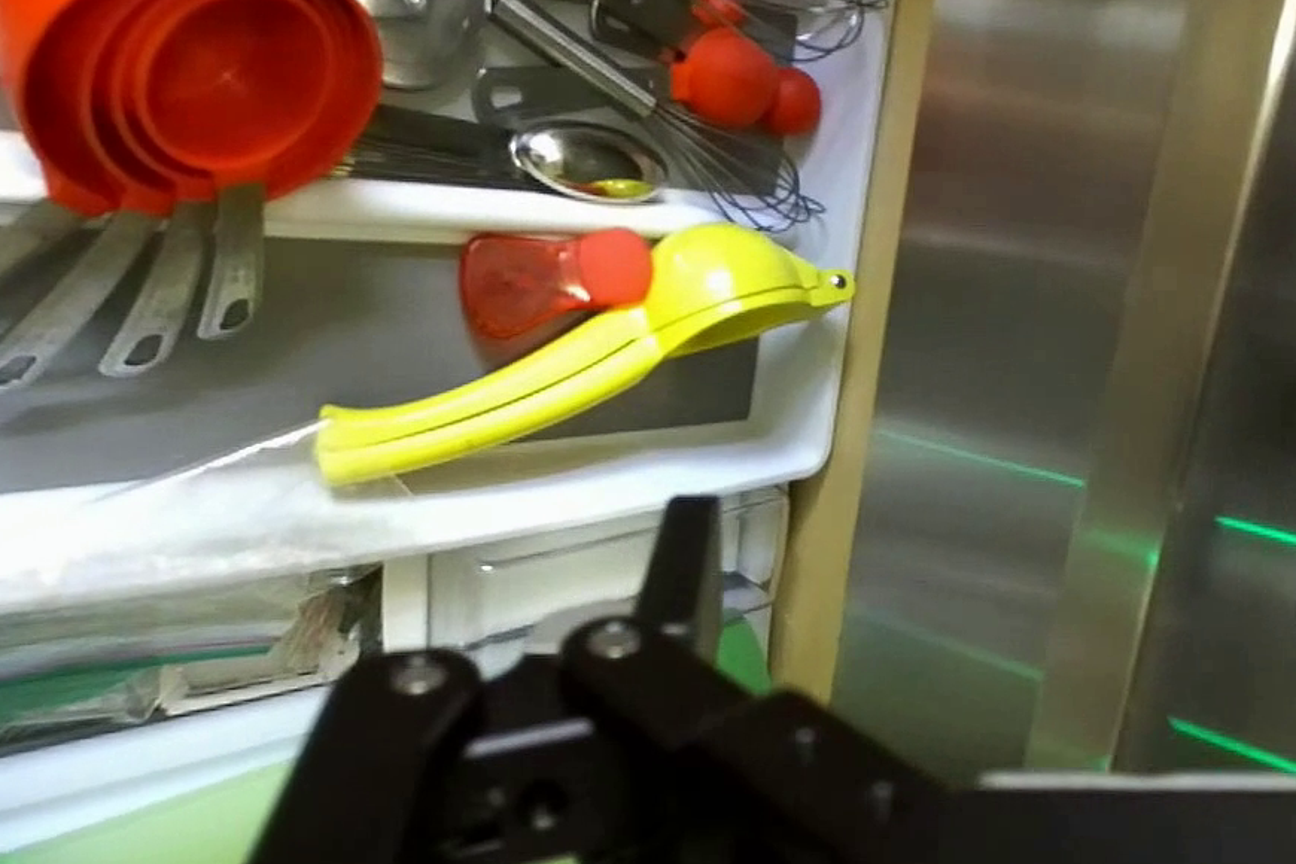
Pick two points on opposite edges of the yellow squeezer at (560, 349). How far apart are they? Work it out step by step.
Real size ≈ 20.7 cm
Edge pixels: (316, 450), (794, 254)
Size in the image = sqrt((794 - 316)^2 + (450 - 254)^2) = 517 px
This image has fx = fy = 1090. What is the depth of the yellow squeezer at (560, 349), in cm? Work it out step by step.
Depth = focal length * real size / size in the image = 1090 * 20.7 / 517 = 43.6 cm
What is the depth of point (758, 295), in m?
0.453
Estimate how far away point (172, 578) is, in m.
0.348
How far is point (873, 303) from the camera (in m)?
0.529
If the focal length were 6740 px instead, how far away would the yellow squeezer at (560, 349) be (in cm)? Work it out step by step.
Depth = focal length * real size / size in the image = 6740 * 20.7 / 517 = 269.9 cm
